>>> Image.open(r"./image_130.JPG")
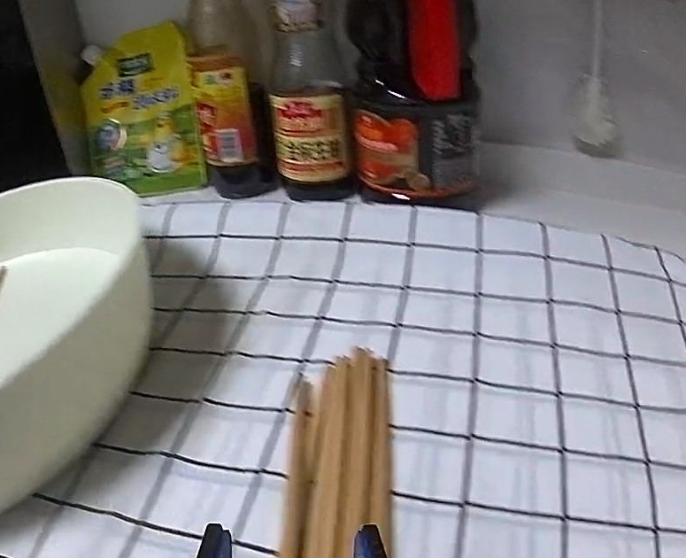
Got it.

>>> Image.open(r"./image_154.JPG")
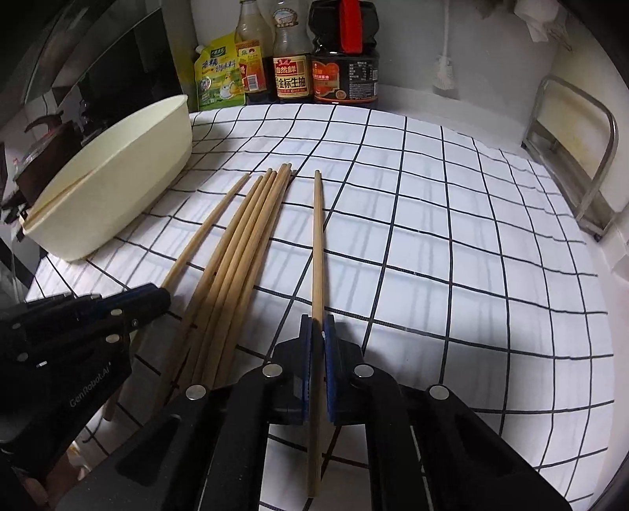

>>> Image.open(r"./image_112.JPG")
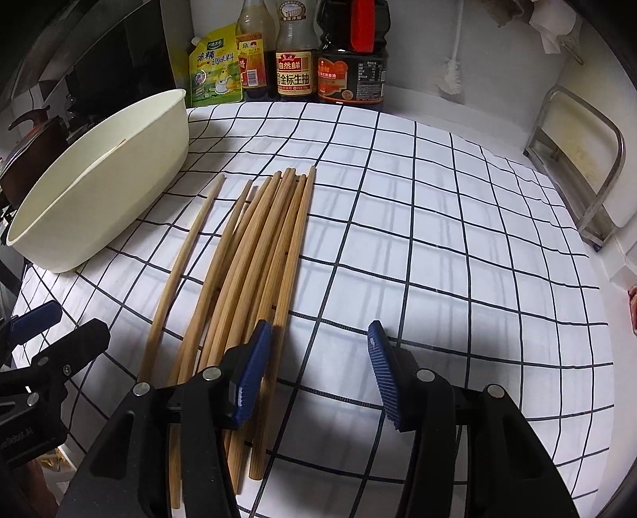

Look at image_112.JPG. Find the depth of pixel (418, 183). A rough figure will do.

21 centimetres

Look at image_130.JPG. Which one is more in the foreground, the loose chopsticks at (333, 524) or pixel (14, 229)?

the loose chopsticks at (333, 524)

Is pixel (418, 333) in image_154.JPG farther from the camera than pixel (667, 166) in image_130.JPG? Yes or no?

no

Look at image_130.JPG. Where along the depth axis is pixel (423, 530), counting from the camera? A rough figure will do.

21 centimetres

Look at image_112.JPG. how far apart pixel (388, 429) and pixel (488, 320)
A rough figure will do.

10 centimetres

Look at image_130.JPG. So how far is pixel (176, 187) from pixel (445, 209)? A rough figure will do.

27 centimetres

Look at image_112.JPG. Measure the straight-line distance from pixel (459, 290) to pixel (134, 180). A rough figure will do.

27 centimetres

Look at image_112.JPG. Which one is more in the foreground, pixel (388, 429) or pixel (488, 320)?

pixel (388, 429)

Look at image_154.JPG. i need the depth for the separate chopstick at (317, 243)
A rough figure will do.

16 centimetres

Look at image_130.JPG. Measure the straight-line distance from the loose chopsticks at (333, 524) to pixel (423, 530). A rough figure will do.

4 centimetres

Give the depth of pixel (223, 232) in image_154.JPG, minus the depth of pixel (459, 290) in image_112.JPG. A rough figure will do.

3 centimetres

